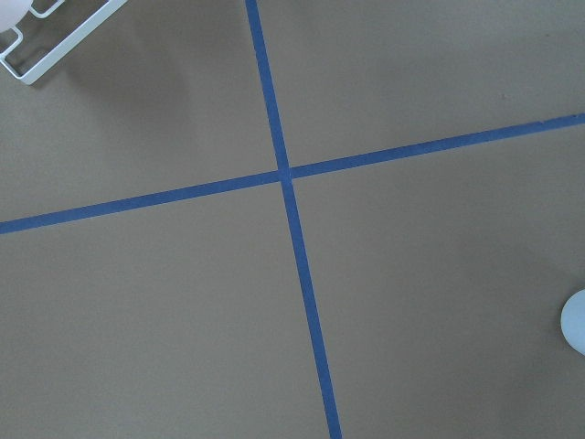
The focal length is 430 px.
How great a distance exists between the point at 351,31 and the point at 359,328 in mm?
261

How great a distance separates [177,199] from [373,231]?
17.2 centimetres

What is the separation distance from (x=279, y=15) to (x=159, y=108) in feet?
0.440

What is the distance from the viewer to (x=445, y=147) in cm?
37.4

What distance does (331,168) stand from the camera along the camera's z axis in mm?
372

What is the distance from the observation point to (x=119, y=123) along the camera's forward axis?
370 mm

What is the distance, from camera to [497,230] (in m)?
0.372

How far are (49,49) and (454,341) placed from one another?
0.435 m

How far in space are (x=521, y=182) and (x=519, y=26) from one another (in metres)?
0.141

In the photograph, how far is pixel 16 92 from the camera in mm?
370

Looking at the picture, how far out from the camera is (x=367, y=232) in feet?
1.214

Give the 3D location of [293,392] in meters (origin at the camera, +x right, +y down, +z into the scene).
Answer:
(0.001, 0.146, 0.363)

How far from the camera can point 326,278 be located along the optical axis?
368 millimetres

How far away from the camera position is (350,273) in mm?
368

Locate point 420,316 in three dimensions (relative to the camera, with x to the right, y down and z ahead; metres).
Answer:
(0.111, 0.082, 0.368)

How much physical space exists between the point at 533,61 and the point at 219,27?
11.07 inches

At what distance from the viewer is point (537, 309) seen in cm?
37.0

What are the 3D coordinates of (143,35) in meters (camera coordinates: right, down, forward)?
(-0.131, -0.165, 0.374)
